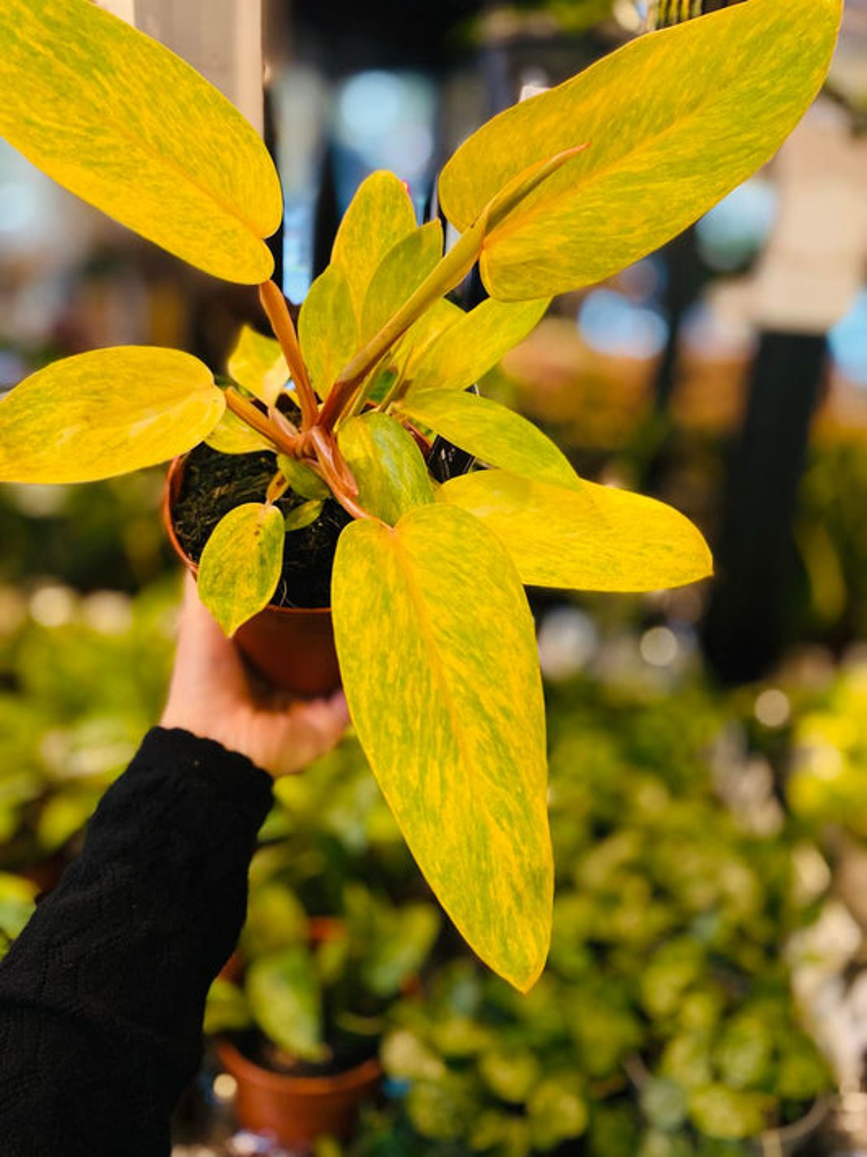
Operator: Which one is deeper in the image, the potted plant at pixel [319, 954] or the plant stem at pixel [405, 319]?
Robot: the potted plant
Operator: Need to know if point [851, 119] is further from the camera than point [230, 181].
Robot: yes
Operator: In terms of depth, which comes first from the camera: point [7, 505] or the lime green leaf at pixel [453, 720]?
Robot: the lime green leaf at pixel [453, 720]
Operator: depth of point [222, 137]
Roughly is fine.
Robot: ~23 in
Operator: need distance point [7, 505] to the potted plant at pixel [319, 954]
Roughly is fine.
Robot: ~30 in
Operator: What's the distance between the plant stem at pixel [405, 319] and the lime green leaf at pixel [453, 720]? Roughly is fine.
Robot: ~7 in
